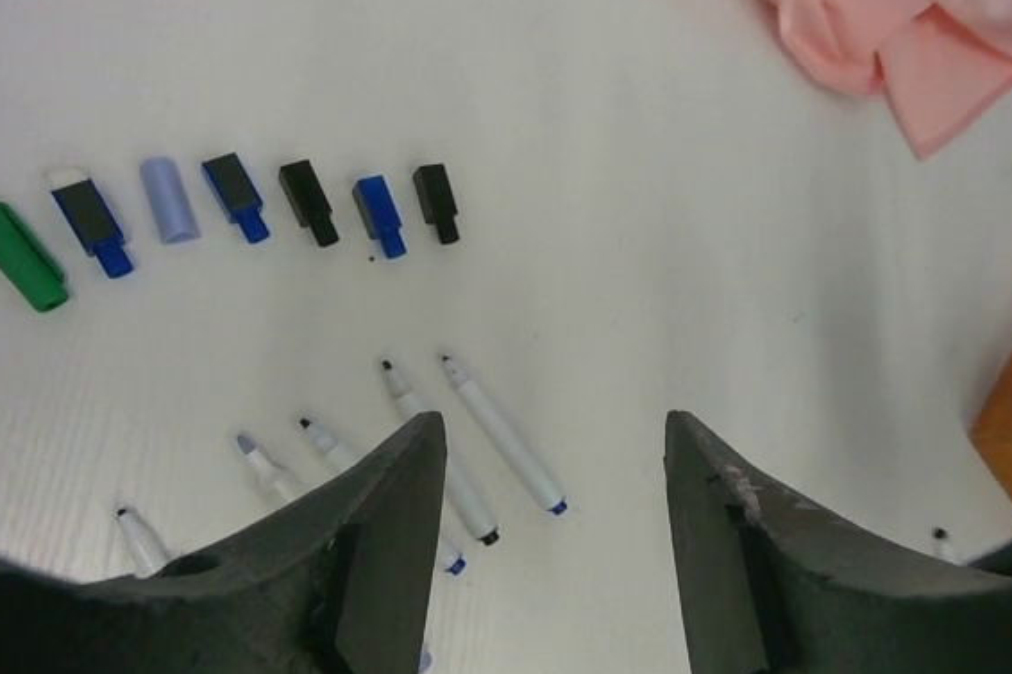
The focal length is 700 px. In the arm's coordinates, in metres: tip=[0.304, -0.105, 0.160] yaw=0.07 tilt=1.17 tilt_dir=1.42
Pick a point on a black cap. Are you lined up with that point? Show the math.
Black cap: at (299, 185)
Spot straight below the gripper: (390, 465)
Gap right in the image ~ -0.044 m
Gap up in the image ~ 0.106 m
Image right, in the arm's axes = (cos(yaw), sin(yaw)) = (cos(0.07), sin(0.07)) = (0.998, 0.070)
Image up, in the arm's axes = (-sin(yaw), cos(yaw)) = (-0.070, 0.998)
Move = gap right * image right + gap up * image up = -0.044 * (0.998, 0.070) + 0.106 * (-0.070, 0.998) = (-0.051, 0.103) m
Goal = tip + move = (0.304, -0.105) + (-0.051, 0.103) = (0.253, -0.002) m
Length of the move = sqrt((-0.051)**2 + 0.103**2) = 0.115 m
Lined up (within 0.02 m)? 0.115 >= 0.02, so no
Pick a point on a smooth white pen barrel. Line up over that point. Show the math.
Smooth white pen barrel: at (149, 553)
Spot straight below the gripper: (390, 465)
Gap right in the image ~ -0.080 m
Gap up in the image ~ -0.031 m
Image right, in the arm's axes = (cos(yaw), sin(yaw)) = (cos(0.07), sin(0.07)) = (0.998, 0.070)
Image up, in the arm's axes = (-sin(yaw), cos(yaw)) = (-0.070, 0.998)
Move = gap right * image right + gap up * image up = -0.080 * (0.998, 0.070) + (-0.031) * (-0.070, 0.998) = (-0.078, -0.037) m
Goal = tip + move = (0.304, -0.105) + (-0.078, -0.037) = (0.226, -0.142) m
Length of the move = sqrt((-0.078)**2 + (-0.037)**2) = 0.086 m
Lined up before moving (within 0.02 m)? 0.086 >= 0.02, so no
